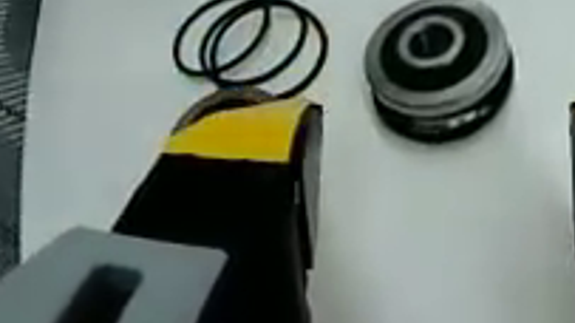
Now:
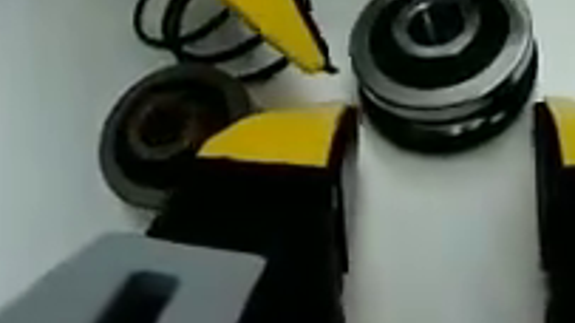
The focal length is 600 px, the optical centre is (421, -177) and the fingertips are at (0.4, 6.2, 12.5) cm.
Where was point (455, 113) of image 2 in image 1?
[450, 110]
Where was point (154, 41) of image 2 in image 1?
[193, 71]
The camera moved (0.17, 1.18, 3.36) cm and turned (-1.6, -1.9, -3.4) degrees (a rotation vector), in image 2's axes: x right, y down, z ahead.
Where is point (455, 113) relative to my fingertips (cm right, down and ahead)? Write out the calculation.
Same point in image 1: (450, 110)
Lens distortion: too large to triangulate
Depth ~ 11.1 cm
Right of the camera ~ 0.7 cm
Down from the camera ~ 5.9 cm
Offset = (right, down, depth) - fingertips = (0.7, 5.9, 11.1) - (0.4, 6.2, 12.5) = (0.3, -0.3, -1.4) cm
Between the fingers? yes
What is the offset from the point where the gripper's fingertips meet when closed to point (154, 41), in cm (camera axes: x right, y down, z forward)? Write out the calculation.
Same point in image 1: (193, 71)
Lens distortion: significant, but it mostly cancels in the depth
Corrected for the turn = (193, 71) rotated by (1.6, 1.9, 3.4) degrees = (204, 36)
Shift in x = 204 - 154 = 50 px
Pixels from centre = 204 - 421 = -217 px
Depth = (focal length * move right - pixels from centre * move ahead) / shift = (600 * 0.17 - (-217) * 3.36) / 50 = (102 - (-729.12)) / 50 = 831.12 / 50 = 16.6 cm
Right of the camera ~ -8.4 cm
Down from the camera ~ 6.8 cm
Offset = (right, down, depth) - fingertips = (-8.4, 6.8, 16.6) - (0.4, 6.2, 12.5) = (-8.8, 0.6, 4.1) cm
Between the fingers? no
